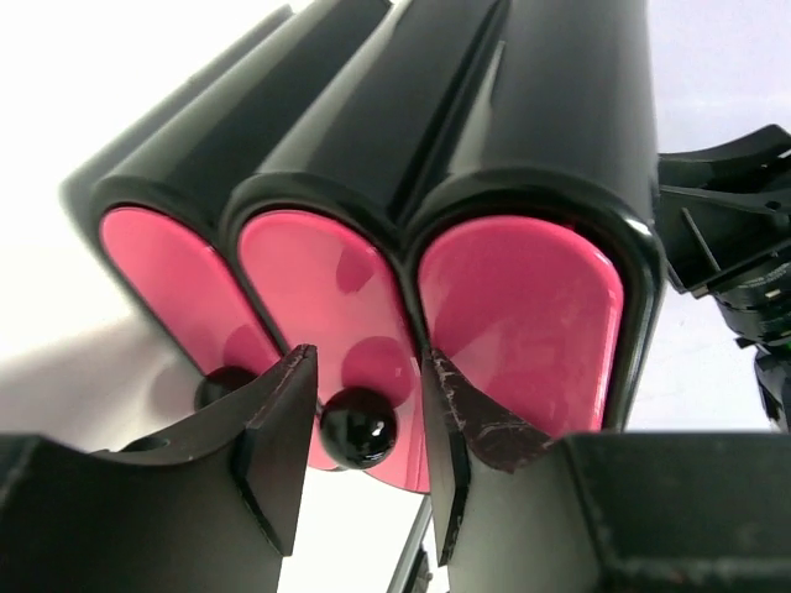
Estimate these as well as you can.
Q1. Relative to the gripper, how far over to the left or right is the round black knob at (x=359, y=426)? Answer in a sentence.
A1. Lining my fingers up with the round black knob at (x=359, y=426) takes a sideways move of 0.004 m left.

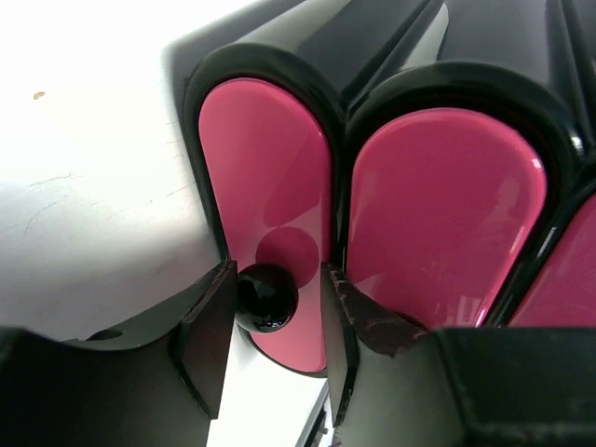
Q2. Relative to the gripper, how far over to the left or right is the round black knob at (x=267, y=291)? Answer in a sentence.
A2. Lining my fingers up with the round black knob at (x=267, y=291) takes a sideways move of 0.004 m left.

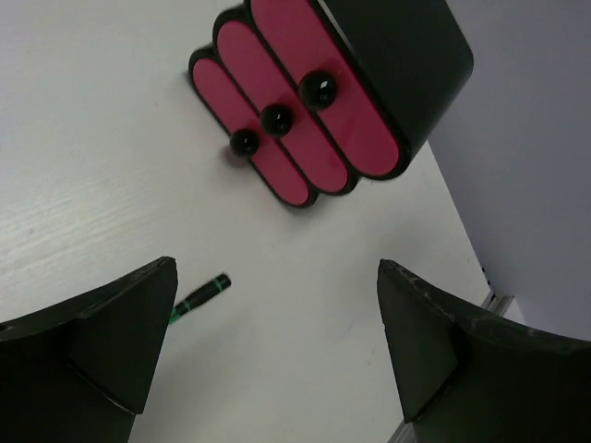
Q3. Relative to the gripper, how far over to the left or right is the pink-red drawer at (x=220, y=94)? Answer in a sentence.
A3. Lining my fingers up with the pink-red drawer at (x=220, y=94) takes a sideways move of 0.066 m left.

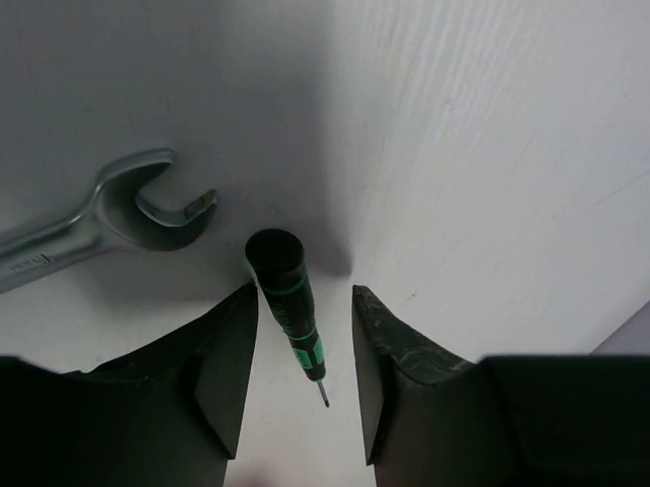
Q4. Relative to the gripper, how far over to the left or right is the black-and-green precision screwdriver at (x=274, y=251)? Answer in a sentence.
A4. Lining my fingers up with the black-and-green precision screwdriver at (x=274, y=251) takes a sideways move of 0.008 m left.

